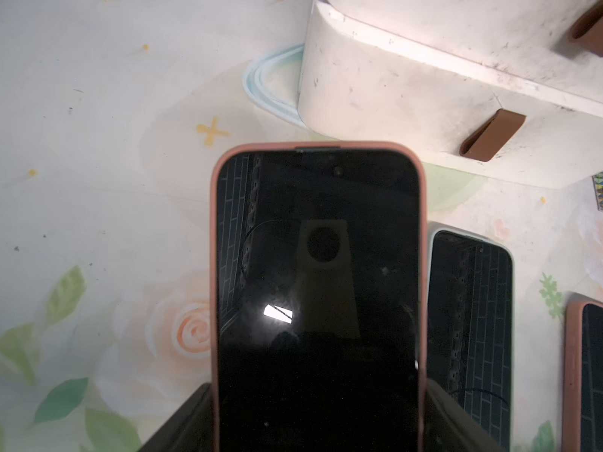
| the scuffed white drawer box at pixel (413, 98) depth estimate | 16 centimeters |
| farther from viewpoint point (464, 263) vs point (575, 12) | point (464, 263) |
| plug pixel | plug not visible |
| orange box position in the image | can't see any orange box |
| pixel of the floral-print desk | (92, 203) |
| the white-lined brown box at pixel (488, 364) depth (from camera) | white-lined brown box not found |
